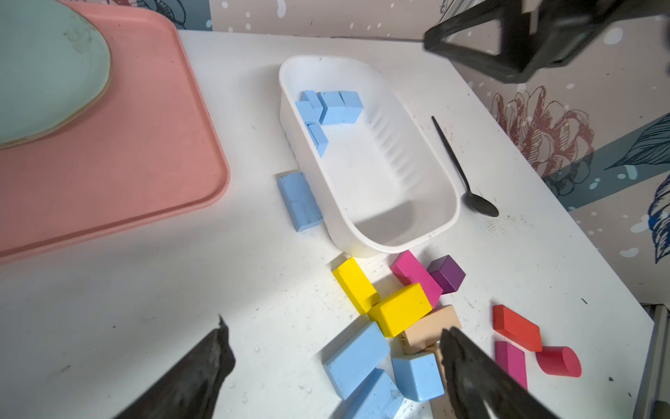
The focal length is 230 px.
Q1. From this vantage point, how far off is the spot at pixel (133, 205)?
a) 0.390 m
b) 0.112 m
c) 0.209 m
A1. c)

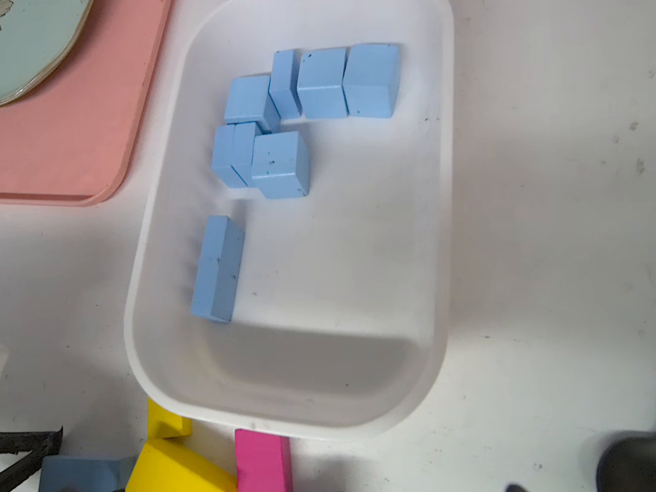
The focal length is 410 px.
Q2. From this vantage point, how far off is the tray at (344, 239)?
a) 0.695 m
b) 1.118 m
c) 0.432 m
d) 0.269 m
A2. d)

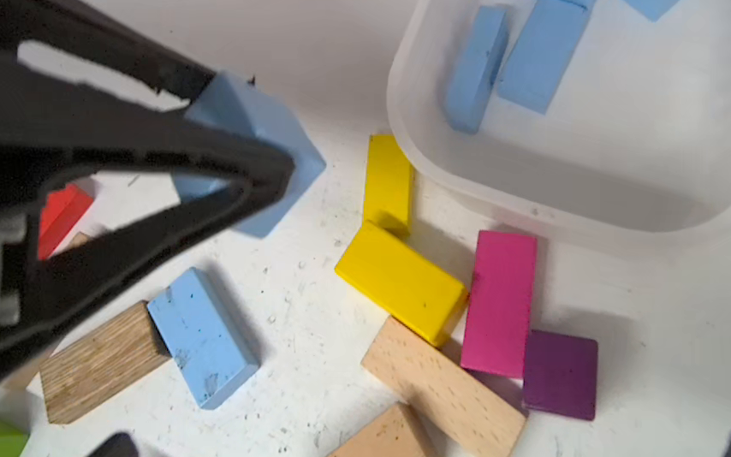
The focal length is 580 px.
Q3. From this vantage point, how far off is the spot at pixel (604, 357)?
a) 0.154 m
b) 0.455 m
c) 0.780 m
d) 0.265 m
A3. d)

